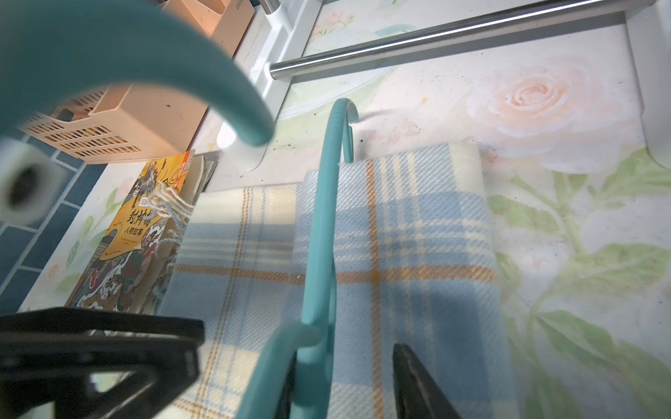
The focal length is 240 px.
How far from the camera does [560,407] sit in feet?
0.405

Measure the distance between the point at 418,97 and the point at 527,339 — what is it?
21.3 cm

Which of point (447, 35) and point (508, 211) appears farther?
point (447, 35)

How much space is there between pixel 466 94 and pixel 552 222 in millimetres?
131

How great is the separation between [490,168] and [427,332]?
134mm

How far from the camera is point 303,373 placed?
2.80 inches

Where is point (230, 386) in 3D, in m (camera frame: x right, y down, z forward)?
(-0.078, 0.124, 0.177)

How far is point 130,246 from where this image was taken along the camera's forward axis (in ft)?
1.011

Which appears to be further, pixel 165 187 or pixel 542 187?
pixel 165 187

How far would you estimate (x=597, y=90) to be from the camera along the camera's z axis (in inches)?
7.32

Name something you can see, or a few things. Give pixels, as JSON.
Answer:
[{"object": "teal hanger", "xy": [319, 226]}]

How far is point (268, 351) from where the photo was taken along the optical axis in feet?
0.221

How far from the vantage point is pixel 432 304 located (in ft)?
0.441

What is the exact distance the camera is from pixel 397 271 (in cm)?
15.0

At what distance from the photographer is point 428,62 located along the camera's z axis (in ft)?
0.869

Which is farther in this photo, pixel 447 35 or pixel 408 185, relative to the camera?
pixel 447 35

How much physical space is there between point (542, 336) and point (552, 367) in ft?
0.050

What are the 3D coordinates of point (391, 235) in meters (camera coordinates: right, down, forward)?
(0.037, 0.016, 0.160)
